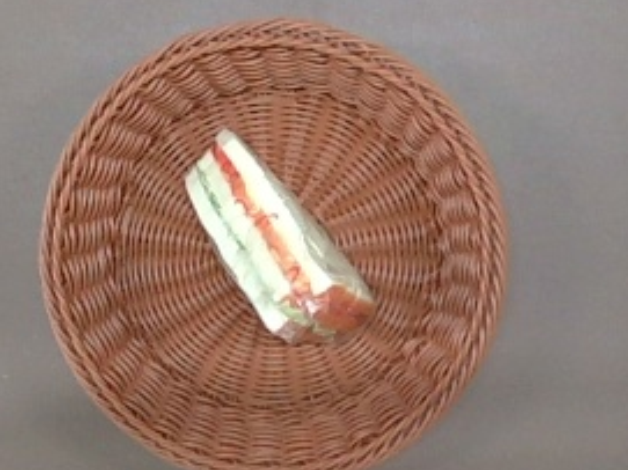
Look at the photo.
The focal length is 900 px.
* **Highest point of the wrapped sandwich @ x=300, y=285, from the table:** 128 mm
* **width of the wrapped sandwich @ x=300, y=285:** 57 mm
